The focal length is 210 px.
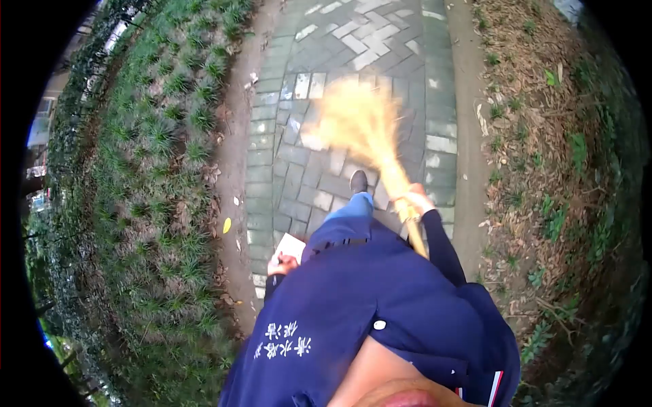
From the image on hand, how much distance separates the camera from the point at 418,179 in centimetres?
129.6

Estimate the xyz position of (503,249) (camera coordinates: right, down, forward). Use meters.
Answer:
(1.298, 0.298, 1.270)

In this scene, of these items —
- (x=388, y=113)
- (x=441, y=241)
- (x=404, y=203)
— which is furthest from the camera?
(x=388, y=113)

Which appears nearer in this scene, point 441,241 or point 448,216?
point 441,241

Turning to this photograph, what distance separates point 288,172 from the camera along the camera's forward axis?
1.440m

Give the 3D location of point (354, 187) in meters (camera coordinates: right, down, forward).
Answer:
(0.088, -0.158, 1.336)

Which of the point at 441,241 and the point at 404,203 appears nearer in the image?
the point at 441,241

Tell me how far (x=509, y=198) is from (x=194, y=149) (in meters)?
2.520

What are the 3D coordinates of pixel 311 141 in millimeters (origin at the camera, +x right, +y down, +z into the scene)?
(-200, -493, 1376)

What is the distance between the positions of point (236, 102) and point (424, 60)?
5.533 feet

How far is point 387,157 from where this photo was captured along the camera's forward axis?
0.710 metres

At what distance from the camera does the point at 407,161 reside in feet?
4.233

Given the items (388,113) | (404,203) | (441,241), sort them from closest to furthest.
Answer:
(441,241) < (404,203) < (388,113)

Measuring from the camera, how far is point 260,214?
5.064ft

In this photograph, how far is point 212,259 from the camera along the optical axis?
1540mm

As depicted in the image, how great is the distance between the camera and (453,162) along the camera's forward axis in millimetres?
1266

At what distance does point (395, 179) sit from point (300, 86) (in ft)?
4.106

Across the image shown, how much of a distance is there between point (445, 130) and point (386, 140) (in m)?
0.784

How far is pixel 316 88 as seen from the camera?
53.80 inches

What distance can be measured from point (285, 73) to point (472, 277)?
2.327m

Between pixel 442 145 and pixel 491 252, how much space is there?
94.6 centimetres

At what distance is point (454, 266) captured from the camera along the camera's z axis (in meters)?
0.441
